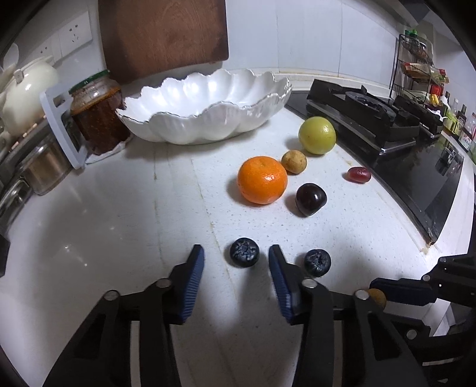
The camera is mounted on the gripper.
If the orange fruit @ (261, 180) started tipping sideways toward the green-lidded jar, which side of the orange fruit @ (261, 180), right or left as the camera sees it, would need a brace? Answer: left
To set a sponge in the opposite half of the image from the green-lidded jar, should the robot put it in the right or left half? Answer: right
To crop the green-lidded jar out of the photo while keeping the small oblong red fruit @ (357, 174), which edge should you trim from: top or bottom? Answer: top
If a cloth were dragged sideways across the view toward the right, which would be the final one it met, the small oblong red fruit @ (357, 174) or the orange fruit @ (261, 180)? Answer: the small oblong red fruit
Is it true that the small oblong red fruit @ (357, 174) is anywhere but the left half of the image? Answer: yes
